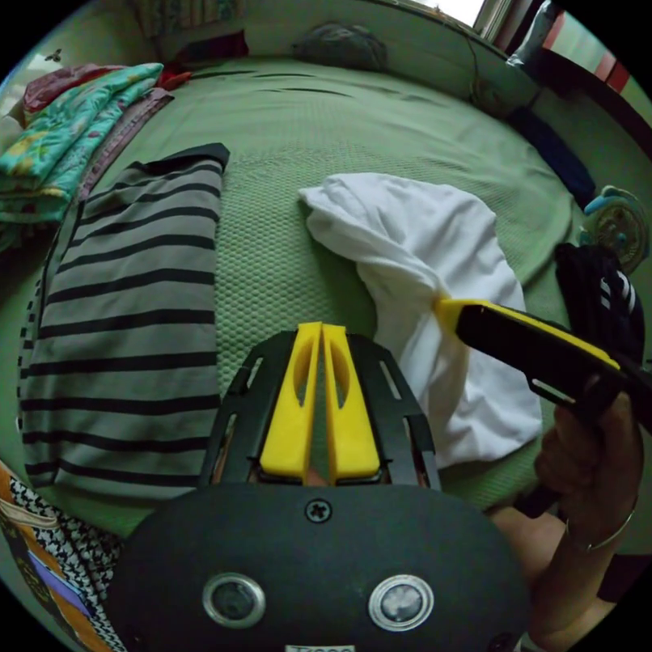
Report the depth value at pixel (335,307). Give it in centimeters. about 23.9 cm
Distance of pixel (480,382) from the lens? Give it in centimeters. about 23.8 cm
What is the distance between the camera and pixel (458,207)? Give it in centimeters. about 27.0 cm
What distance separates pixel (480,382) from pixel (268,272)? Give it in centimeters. about 28.3 cm
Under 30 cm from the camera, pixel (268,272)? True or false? true
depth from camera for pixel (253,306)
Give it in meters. about 0.224 m
